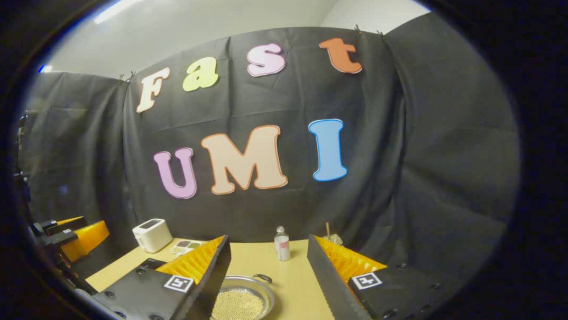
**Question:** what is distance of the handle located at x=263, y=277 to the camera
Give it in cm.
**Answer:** Approximately 46.4 centimeters

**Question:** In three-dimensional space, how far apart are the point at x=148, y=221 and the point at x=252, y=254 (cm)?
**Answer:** Approximately 67.7 centimeters

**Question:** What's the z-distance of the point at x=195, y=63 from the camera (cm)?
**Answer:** Approximately 71.2 centimeters

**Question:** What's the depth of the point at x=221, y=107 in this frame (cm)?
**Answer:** Approximately 73.2 centimeters

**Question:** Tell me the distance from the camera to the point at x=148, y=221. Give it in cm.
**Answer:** Approximately 71.8 centimeters

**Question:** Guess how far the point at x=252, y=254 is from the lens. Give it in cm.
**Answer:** Approximately 68.4 centimeters

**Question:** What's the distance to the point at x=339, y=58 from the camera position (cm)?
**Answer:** Approximately 70.7 centimeters

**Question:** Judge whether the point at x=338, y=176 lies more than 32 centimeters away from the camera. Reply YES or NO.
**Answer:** YES

